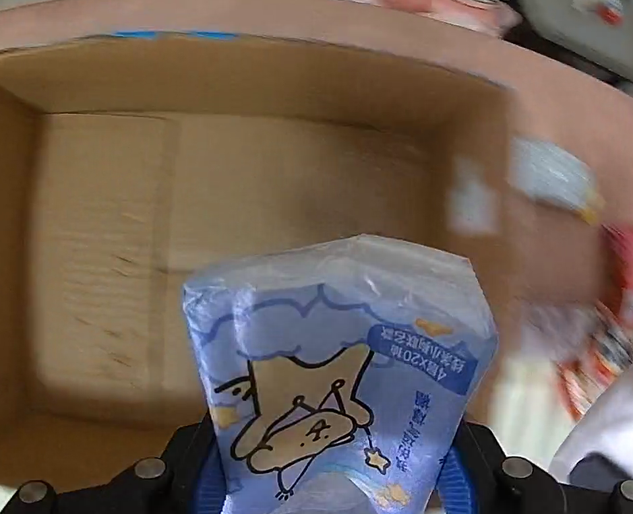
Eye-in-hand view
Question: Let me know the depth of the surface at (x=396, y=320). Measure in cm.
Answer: 8.4 cm.

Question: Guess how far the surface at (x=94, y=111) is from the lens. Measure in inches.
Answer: 9.1 in.

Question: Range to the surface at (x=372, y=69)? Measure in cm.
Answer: 17.6 cm.

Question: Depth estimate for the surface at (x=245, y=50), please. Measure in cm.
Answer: 16.3 cm.

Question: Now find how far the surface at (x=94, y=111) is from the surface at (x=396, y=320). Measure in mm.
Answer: 245 mm.

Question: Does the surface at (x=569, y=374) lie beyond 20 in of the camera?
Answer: No.

